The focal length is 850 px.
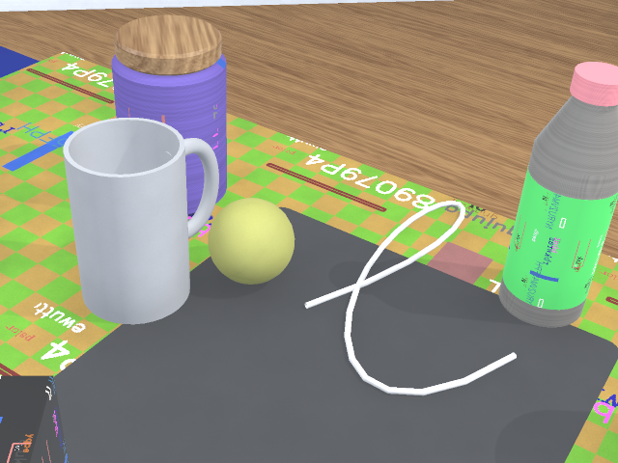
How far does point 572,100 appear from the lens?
483 millimetres

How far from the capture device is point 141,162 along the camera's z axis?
537 millimetres

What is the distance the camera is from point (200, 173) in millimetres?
605

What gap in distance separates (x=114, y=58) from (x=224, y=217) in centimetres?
14.3

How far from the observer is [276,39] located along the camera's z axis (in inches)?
112.13

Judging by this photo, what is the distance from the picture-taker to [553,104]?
2.56 metres

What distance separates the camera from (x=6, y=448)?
23.4 cm

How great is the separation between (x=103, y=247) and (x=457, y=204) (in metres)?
0.28

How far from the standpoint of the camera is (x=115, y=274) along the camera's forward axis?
0.51m

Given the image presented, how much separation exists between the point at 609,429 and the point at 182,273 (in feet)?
0.88

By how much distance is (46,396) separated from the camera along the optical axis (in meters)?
0.25

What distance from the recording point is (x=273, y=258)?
537 millimetres

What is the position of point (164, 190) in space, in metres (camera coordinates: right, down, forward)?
(-0.082, -0.023, 0.484)

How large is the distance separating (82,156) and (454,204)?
11.30 inches

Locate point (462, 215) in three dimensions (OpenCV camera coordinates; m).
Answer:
(0.115, -0.012, 0.639)

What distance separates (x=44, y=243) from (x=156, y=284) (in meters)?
0.12

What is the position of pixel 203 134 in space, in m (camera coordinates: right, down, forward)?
(-0.073, -0.067, 0.588)

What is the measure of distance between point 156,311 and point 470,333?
198 millimetres
